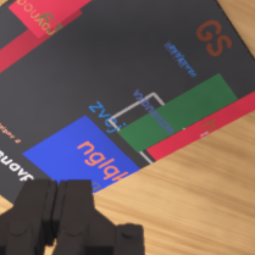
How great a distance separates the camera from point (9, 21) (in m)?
0.212

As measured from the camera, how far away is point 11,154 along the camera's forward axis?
0.267 metres

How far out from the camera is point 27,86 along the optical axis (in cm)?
23.6

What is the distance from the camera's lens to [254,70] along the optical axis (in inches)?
8.88

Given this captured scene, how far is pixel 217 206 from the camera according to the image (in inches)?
12.14
